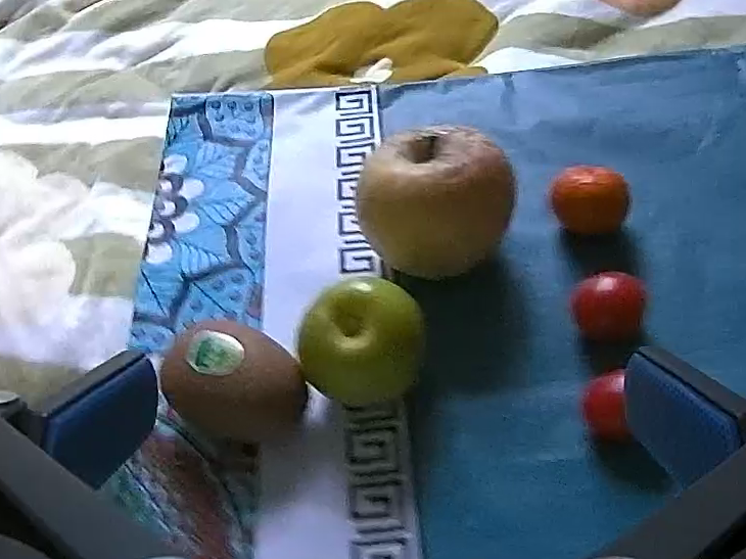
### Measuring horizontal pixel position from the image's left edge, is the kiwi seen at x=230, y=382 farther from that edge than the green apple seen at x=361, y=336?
no

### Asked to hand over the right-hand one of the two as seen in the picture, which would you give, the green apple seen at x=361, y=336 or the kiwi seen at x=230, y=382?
the green apple

